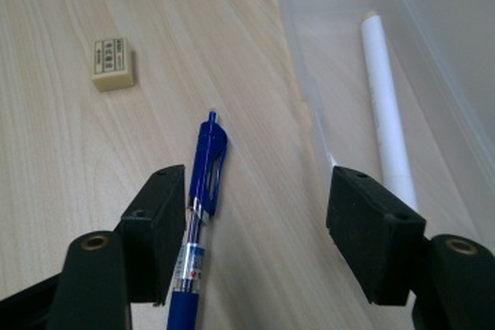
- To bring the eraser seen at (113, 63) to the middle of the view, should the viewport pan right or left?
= left
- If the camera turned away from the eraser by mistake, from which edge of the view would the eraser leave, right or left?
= left
